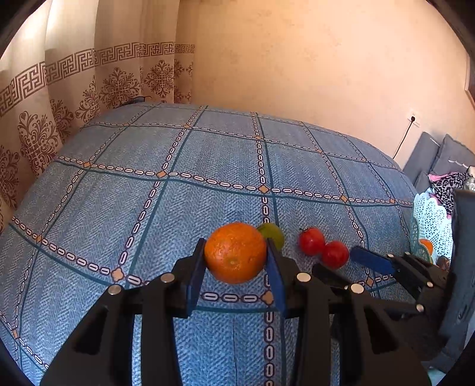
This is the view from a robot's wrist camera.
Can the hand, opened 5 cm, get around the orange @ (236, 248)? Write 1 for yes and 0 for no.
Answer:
1
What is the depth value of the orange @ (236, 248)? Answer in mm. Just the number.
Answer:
97
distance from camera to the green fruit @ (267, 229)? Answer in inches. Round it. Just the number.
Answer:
6
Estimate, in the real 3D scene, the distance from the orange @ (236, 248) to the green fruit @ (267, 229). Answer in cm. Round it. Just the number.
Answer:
6
